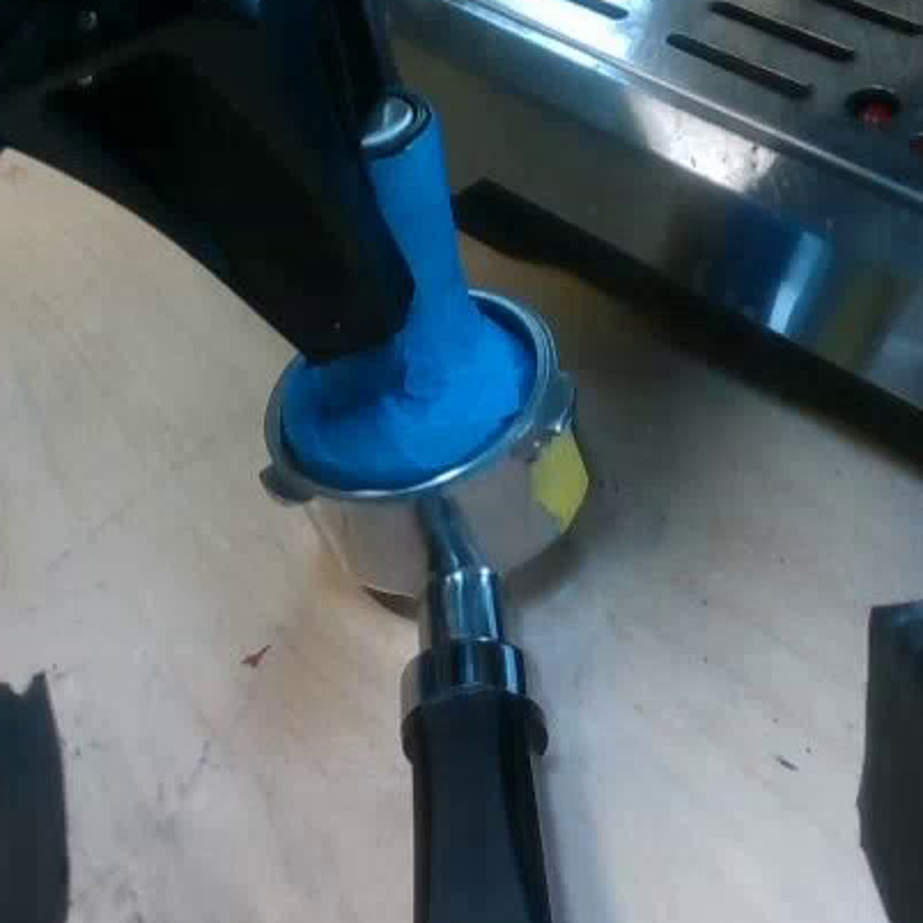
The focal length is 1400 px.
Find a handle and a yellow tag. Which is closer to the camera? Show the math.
Handle: at (483, 905), depth ≈ 21.6 cm
Yellow tag: at (559, 474), depth ≈ 26.2 cm
Comparison: 21.6 < 26.2
Closer to the camera: handle
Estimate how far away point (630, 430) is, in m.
0.310
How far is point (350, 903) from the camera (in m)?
0.247
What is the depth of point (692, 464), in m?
0.301
